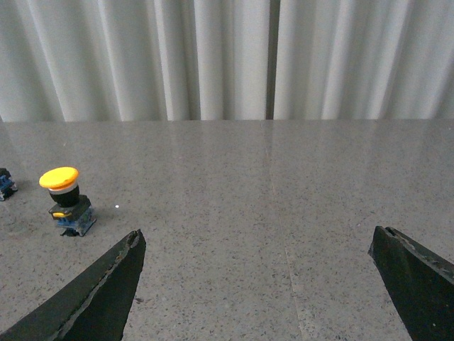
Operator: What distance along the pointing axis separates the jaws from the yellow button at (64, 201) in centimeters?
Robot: About 17.6 centimeters
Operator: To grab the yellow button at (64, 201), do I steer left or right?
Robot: Left
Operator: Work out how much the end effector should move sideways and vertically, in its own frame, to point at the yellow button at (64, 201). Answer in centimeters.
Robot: 18.8 centimeters to the left / 11.1 centimeters down
